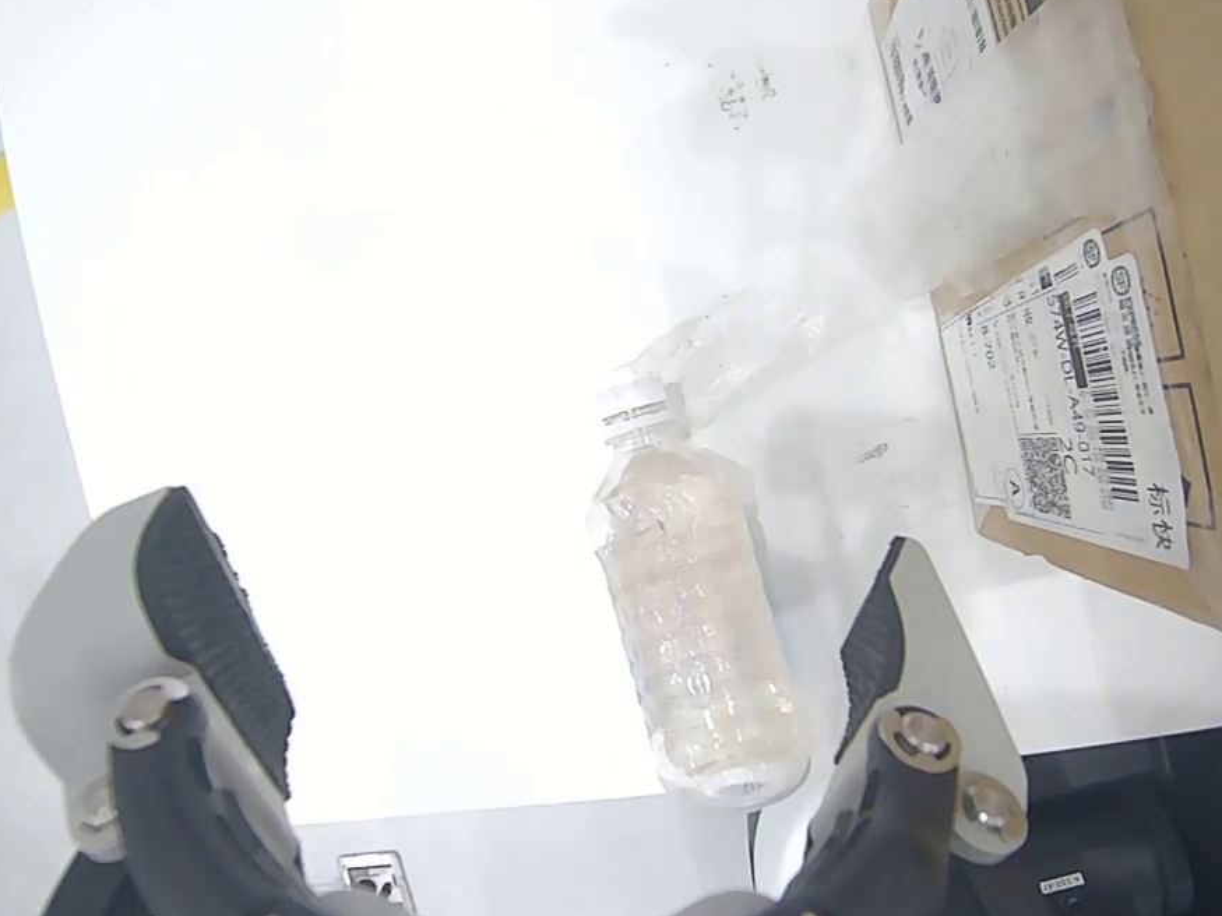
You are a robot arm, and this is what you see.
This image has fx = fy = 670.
Question: Which wording, closer to or farther from, turns 'the white label seen at (x=1049, y=365) is ___ the lens than the bottle seen at (x=669, y=507)' into a correct statement?
A. farther from
B. closer to
Answer: B

Question: Which direction, left or right in the image, do you nudge the bottle seen at (x=669, y=507) to move it nearer the white label seen at (x=1049, y=365)?
A. left
B. right
Answer: B

Question: Which way should a wrist camera swing, left or right, to re-center its view from the bottle seen at (x=669, y=507) to the white label seen at (x=1049, y=365)?
A. left
B. right
Answer: B

Question: Suppose a leash fixed at the camera lets a toy go as far as the white label seen at (x=1049, y=365) at most. Could the toy get to the bottle seen at (x=669, y=507)?
A. yes
B. no
Answer: B

